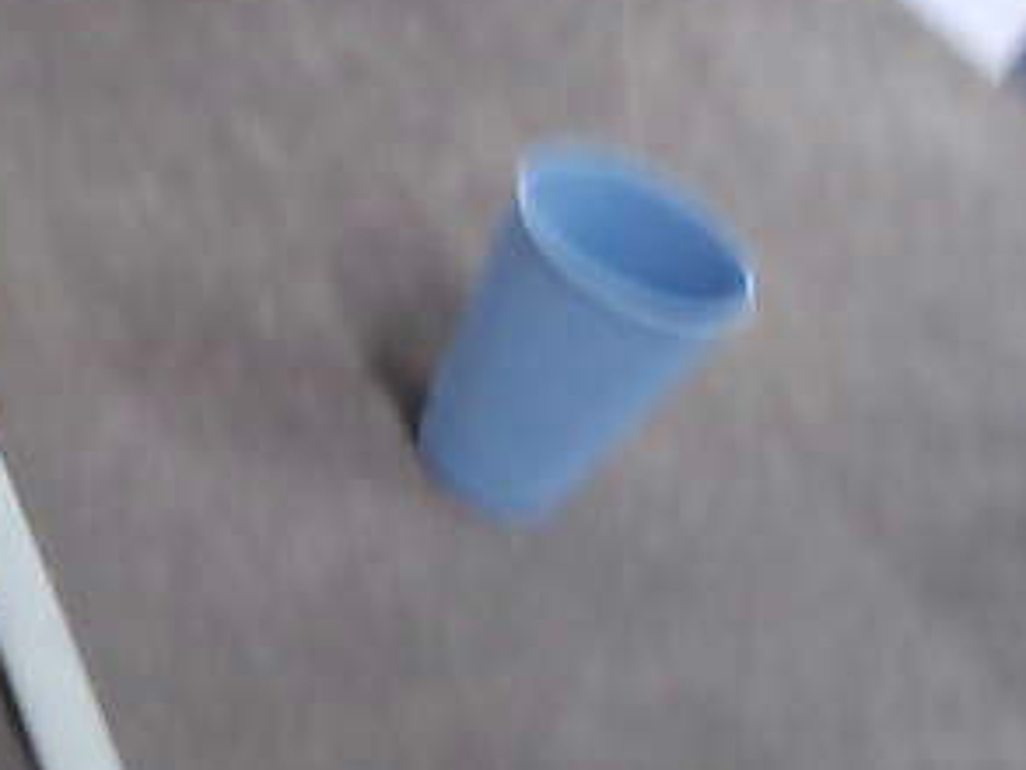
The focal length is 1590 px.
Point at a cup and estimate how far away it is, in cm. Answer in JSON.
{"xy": [618, 309], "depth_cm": 47.3}
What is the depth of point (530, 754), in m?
0.474
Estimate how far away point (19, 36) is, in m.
0.623
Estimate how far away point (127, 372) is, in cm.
51.6
